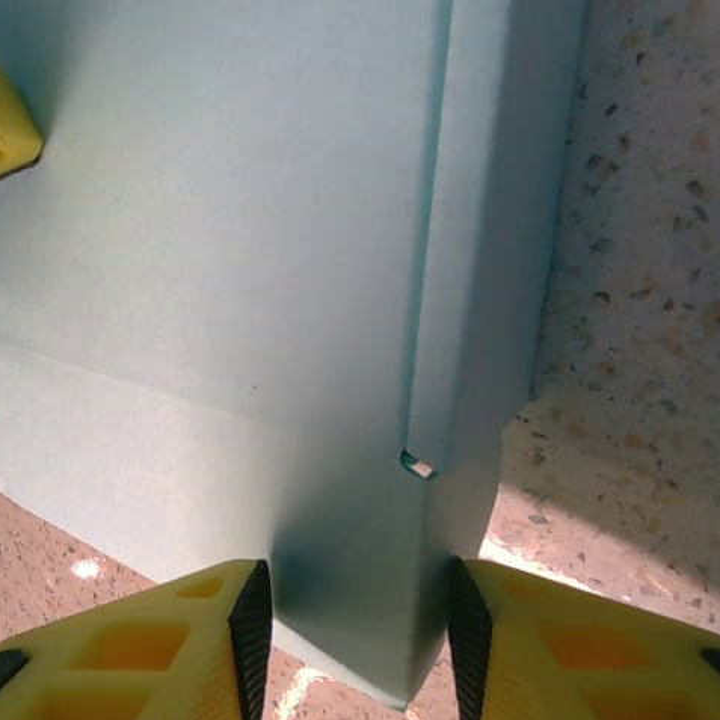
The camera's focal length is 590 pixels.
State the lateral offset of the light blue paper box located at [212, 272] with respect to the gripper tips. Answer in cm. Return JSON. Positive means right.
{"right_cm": -2.2}
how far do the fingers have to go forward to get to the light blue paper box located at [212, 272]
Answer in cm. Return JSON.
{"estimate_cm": 1.8}
